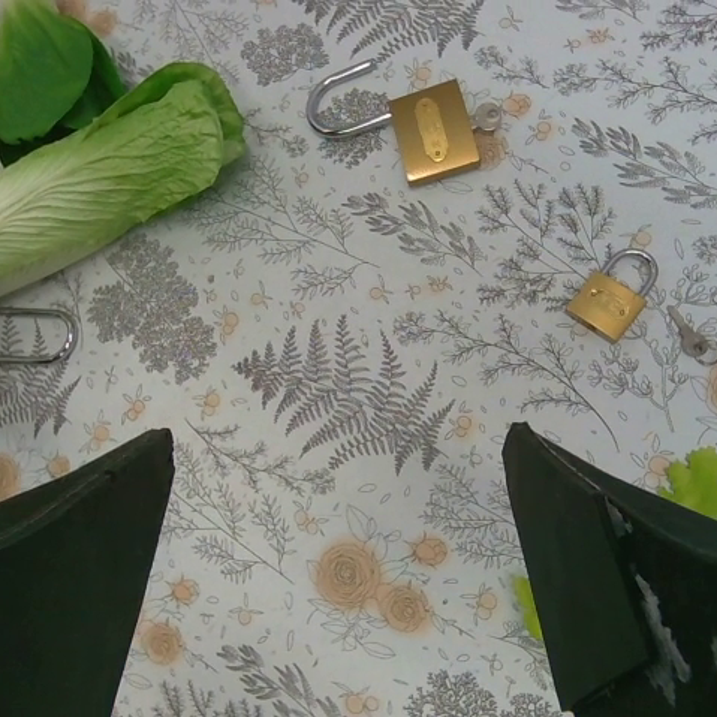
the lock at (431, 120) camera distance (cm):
39.9
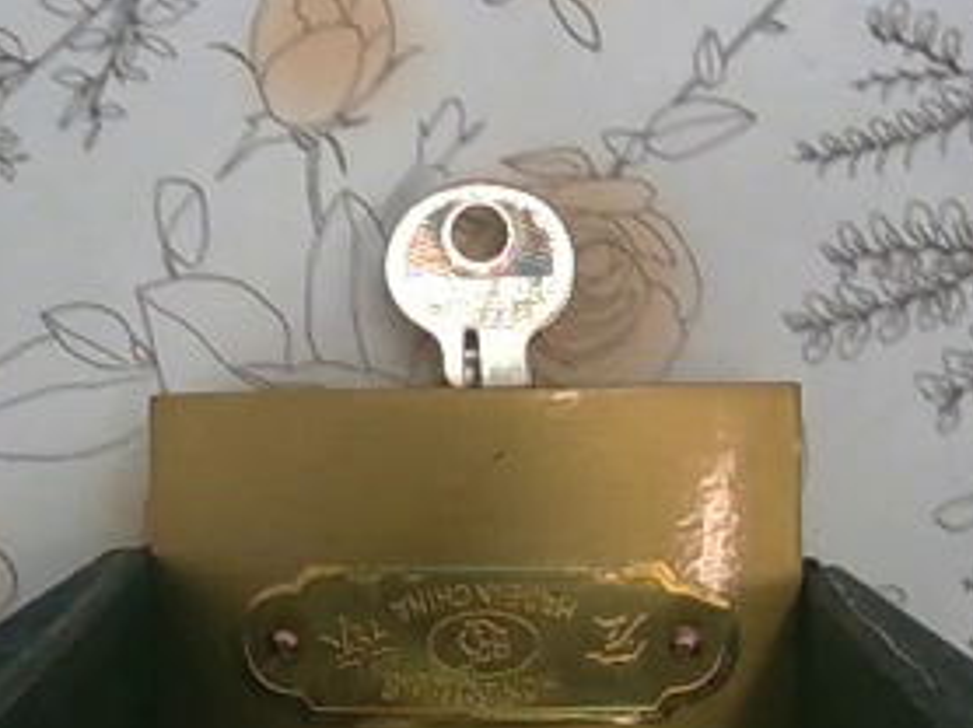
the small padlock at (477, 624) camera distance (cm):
13.5
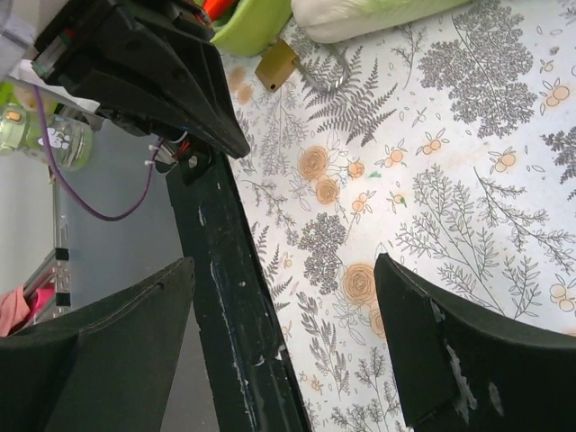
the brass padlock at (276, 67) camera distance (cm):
45.7
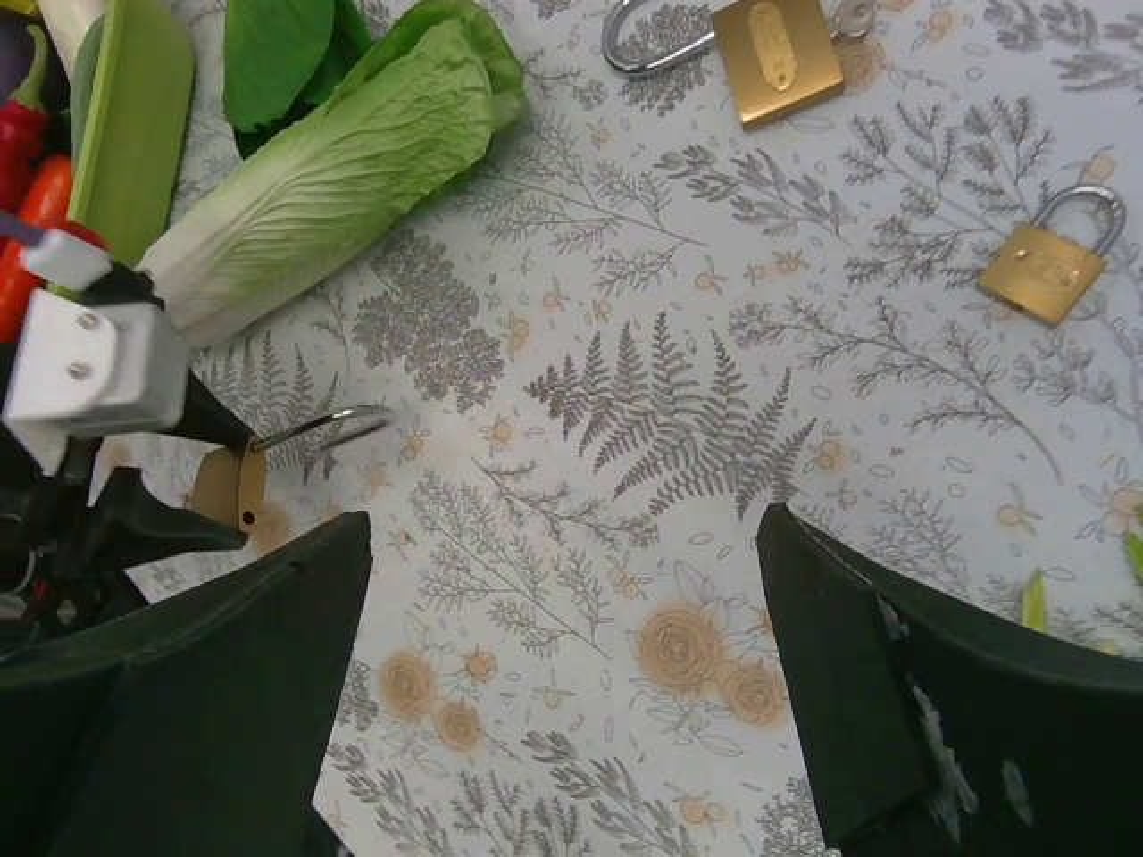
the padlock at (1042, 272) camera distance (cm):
28.9
